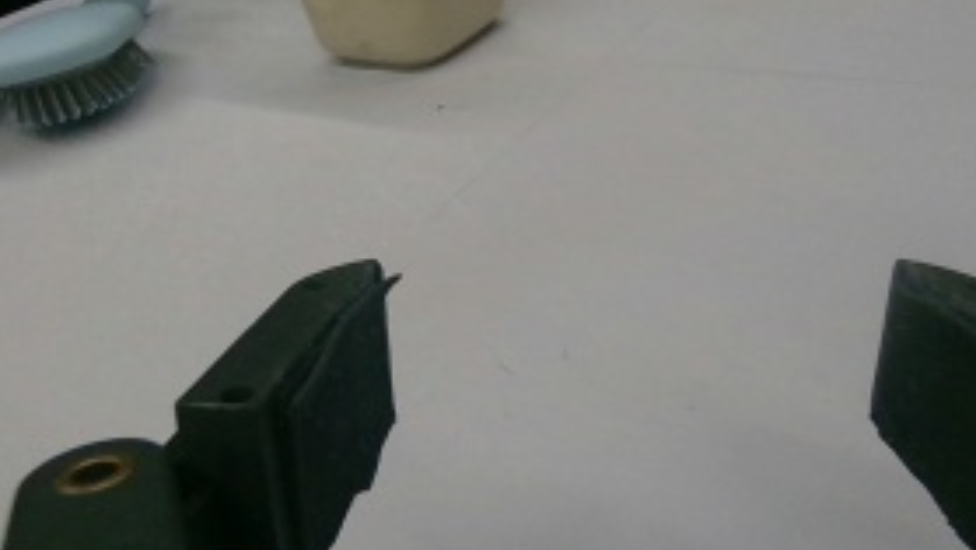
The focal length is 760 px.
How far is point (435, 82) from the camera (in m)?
0.350
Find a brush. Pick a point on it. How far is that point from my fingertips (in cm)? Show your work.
Where the fingertips would meet: pixel (632, 334), depth ≈ 11.2 cm
Brush: pixel (61, 64), depth ≈ 33.4 cm
Forward = object depth - fingertip depth = 33.4 - 11.2 = 22.2 cm
Right of the fingertips ≈ -23.5 cm
Down from the fingertips ≈ -10.6 cm
Straight-line distance = sqrt(forward^2 + right^2 + down^2) = sqrt(22.2^2 + (-23.5)^2 + (-10.6)^2) = 34.0 cm
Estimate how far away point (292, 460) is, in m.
0.070
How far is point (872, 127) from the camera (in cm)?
26.4
